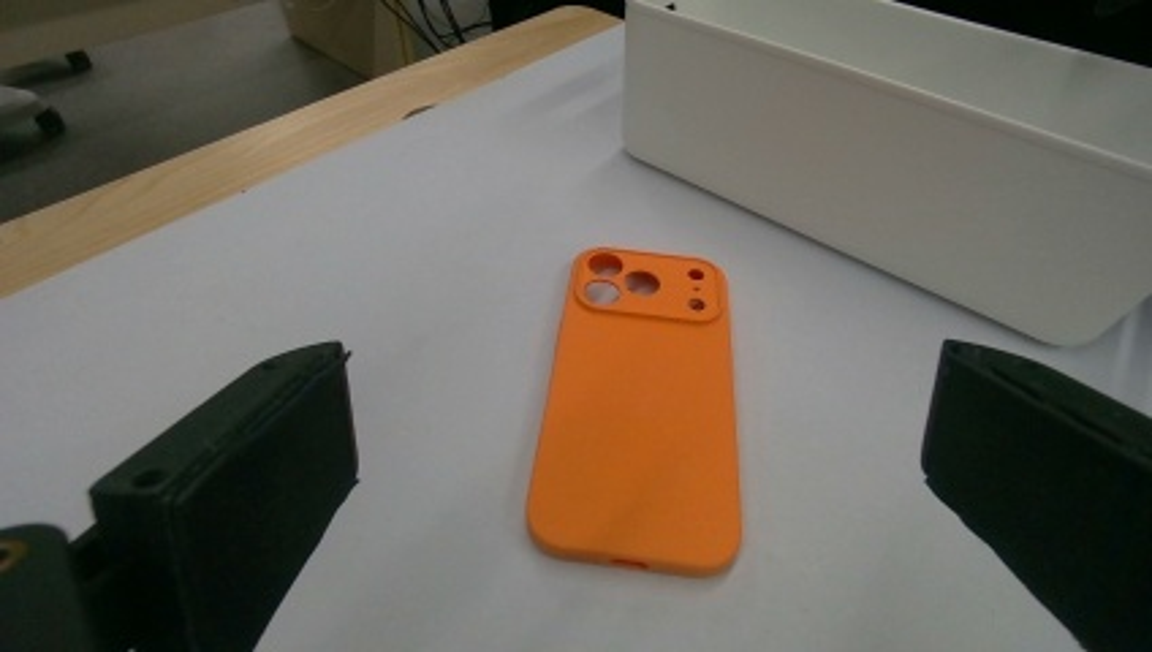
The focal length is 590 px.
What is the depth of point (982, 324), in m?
0.286
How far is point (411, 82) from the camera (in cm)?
46.4
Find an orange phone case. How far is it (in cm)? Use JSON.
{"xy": [634, 493], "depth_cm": 20.9}
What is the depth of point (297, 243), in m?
0.304
